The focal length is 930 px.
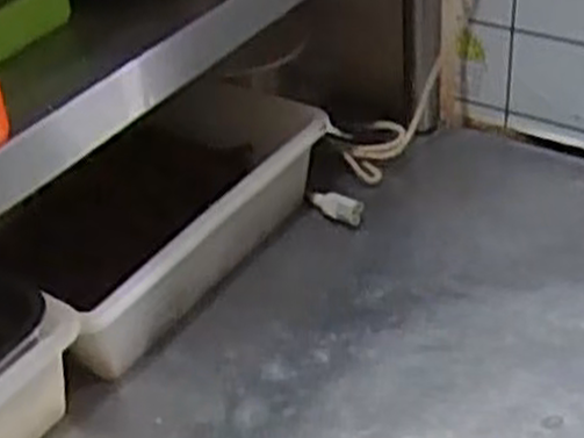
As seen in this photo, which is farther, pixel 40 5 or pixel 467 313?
pixel 467 313

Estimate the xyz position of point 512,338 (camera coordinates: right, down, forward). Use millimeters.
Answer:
(185, 100, 791)

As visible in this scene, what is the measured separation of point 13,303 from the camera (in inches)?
27.86

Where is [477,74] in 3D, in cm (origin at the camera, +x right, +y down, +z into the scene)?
(20.3, -15.8, 102.7)

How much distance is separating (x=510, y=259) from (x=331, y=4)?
30.4cm

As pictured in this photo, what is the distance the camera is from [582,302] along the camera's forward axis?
0.821 m

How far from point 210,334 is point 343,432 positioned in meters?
0.152

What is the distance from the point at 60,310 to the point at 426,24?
53.9 centimetres

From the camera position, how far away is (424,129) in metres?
1.034

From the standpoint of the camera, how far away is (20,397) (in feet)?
2.271

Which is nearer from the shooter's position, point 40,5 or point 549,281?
point 40,5

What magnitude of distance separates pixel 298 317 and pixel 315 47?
1.024 feet

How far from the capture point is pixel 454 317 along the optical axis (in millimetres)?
817

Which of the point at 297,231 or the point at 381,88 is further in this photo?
the point at 381,88

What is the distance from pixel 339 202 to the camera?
3.014ft

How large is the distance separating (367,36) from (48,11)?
41.0 centimetres

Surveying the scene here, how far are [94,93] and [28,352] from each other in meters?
0.211

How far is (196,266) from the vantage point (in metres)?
0.848

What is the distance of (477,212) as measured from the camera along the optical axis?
0.927m

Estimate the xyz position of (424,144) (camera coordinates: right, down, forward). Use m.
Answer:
(0.144, -0.081, 1.019)

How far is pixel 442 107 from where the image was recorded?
3.470ft

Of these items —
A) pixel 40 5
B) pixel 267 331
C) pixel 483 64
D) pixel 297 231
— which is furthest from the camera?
pixel 483 64

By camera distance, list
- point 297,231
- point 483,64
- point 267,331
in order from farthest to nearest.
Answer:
point 483,64, point 297,231, point 267,331
